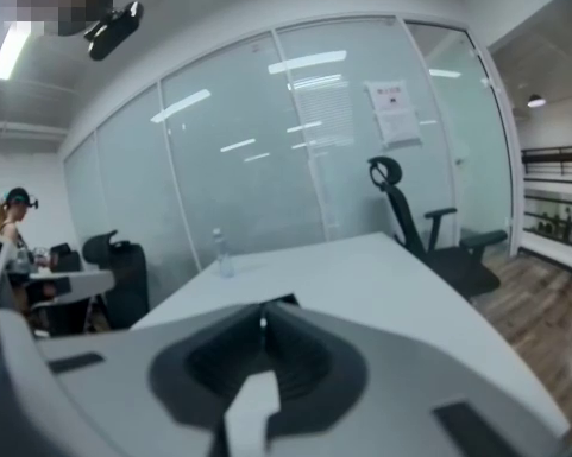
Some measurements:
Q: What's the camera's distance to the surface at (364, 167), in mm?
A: 1157mm
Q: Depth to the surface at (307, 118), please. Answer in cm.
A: 111.2cm
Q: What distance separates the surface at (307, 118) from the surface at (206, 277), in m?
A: 1.190m
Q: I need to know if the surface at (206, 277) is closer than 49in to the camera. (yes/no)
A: Yes
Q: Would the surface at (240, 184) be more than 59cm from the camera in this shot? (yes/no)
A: Yes
